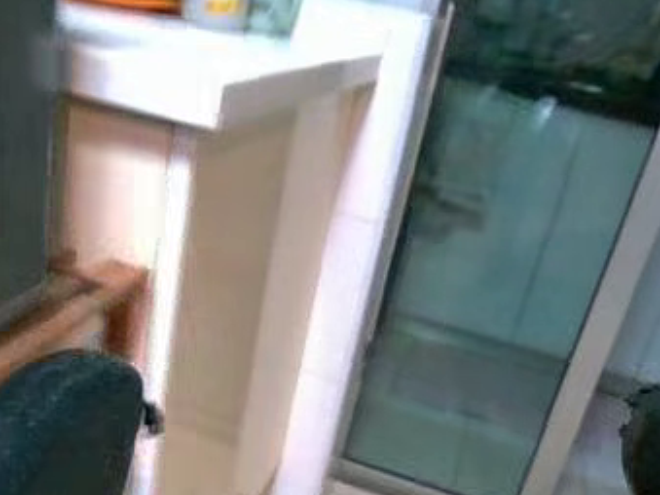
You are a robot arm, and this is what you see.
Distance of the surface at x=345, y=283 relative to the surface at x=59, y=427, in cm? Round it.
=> approx 109 cm
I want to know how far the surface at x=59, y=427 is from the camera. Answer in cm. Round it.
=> 7 cm from the camera.
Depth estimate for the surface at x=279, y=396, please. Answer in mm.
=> I'd estimate 1113 mm.
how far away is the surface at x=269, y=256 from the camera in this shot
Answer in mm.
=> Somewhere near 898 mm.
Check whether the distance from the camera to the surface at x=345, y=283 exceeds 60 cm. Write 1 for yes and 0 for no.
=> 1
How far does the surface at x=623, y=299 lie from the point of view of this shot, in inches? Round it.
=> 47 in from the camera.
